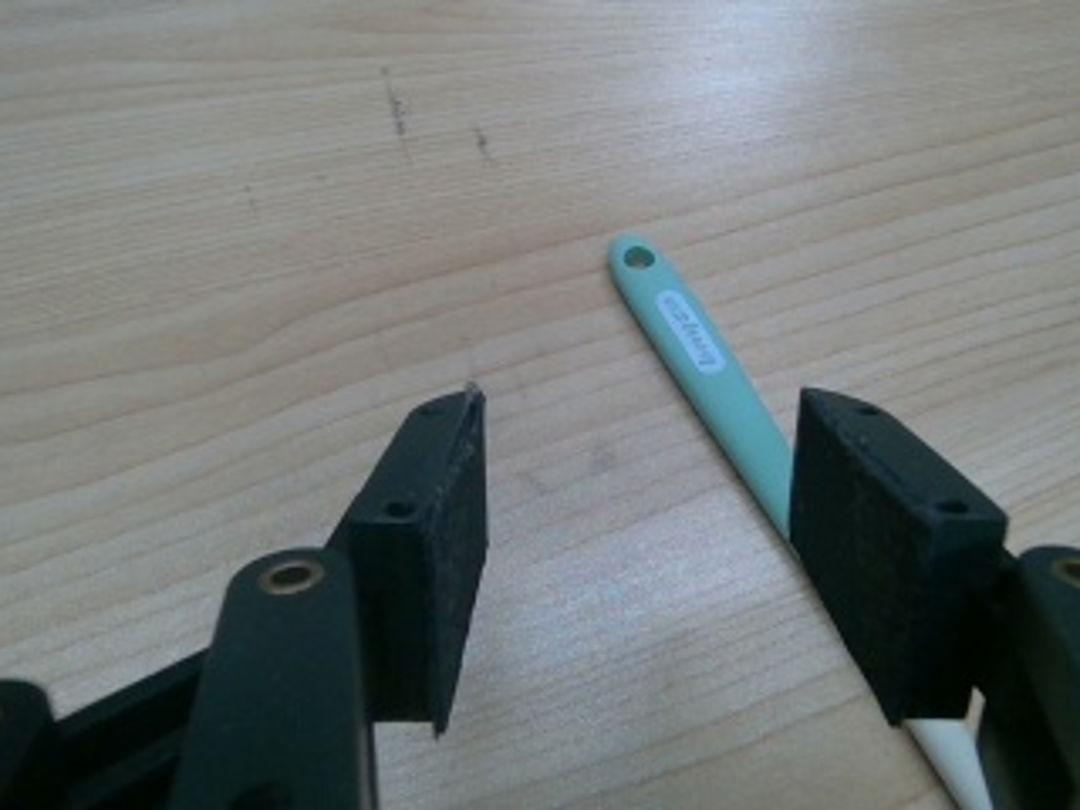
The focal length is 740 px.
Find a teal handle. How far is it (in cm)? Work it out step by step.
Pixel: (673, 318)
Edge pixels: (686, 397), (737, 365)
Size in pixels = sqrt((737 - 686)^2 + (397 - 365)^2) = 60 px
Real size ≈ 1.4 cm
Depth = focal length * real size / size in pixels = 740 * 1.4 / 60 = 17.3 cm
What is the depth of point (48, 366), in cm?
16.5
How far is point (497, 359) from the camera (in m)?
0.171
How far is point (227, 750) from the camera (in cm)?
5.0
